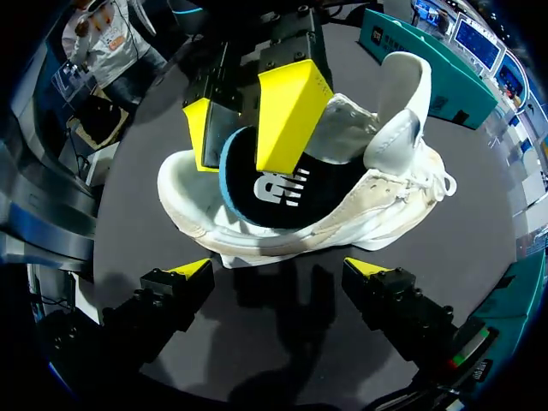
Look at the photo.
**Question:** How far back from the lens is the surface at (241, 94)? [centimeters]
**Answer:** 9 centimeters

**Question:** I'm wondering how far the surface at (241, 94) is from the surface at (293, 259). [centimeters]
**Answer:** 15 centimeters

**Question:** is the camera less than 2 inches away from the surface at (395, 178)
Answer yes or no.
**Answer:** no

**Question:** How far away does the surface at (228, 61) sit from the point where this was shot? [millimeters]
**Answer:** 77 millimeters

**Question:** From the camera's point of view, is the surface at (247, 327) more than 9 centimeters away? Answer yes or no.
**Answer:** yes

